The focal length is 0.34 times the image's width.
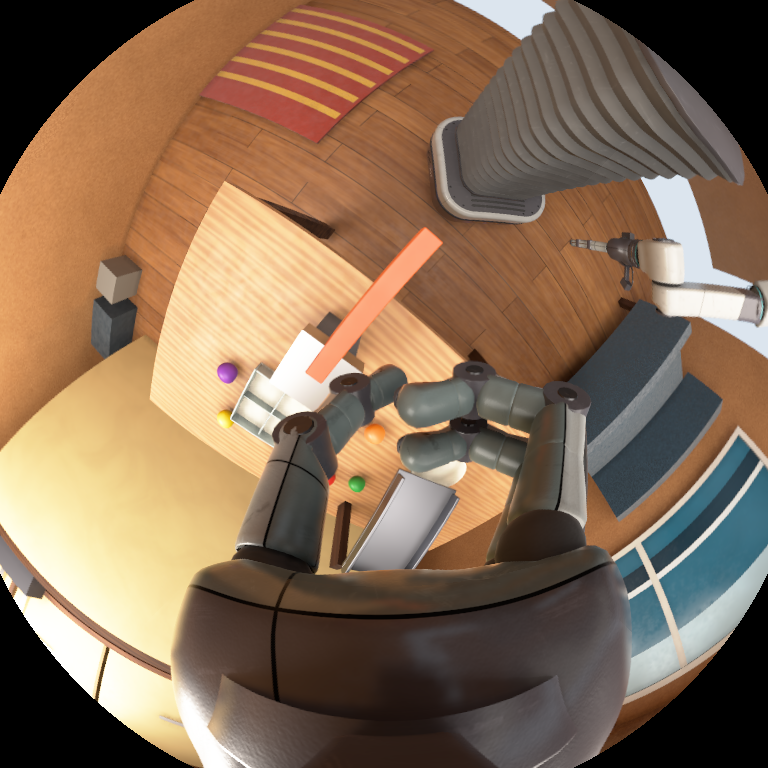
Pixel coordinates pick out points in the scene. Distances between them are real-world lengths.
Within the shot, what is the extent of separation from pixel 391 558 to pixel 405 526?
0.096m

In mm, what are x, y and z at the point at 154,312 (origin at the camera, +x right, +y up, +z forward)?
(-1553, 484, 1211)

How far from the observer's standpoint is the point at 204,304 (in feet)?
1.329

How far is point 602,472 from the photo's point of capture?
1.226 m

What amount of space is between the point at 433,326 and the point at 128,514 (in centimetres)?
178.1

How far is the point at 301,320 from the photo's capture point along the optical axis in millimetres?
430

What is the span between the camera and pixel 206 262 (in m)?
0.365

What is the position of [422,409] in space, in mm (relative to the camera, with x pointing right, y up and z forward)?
(12, -8, 79)

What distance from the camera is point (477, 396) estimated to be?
84 mm

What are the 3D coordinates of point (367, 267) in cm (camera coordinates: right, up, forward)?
(-8.0, 56.4, 116.2)

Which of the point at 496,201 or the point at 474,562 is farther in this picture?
the point at 474,562

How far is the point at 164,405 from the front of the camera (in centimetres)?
52.7

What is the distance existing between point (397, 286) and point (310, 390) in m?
0.169

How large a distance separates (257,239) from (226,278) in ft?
0.311

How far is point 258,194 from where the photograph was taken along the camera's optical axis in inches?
37.16

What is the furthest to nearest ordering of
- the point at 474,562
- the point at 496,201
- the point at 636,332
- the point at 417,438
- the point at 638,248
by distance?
the point at 474,562
the point at 636,332
the point at 496,201
the point at 638,248
the point at 417,438

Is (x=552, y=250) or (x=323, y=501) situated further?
(x=552, y=250)

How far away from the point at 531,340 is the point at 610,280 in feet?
2.443

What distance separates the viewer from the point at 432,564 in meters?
2.148

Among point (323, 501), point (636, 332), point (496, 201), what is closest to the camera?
point (323, 501)

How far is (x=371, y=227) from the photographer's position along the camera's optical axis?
1064 millimetres

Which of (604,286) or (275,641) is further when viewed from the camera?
(604,286)

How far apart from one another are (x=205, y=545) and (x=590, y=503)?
240.9 cm
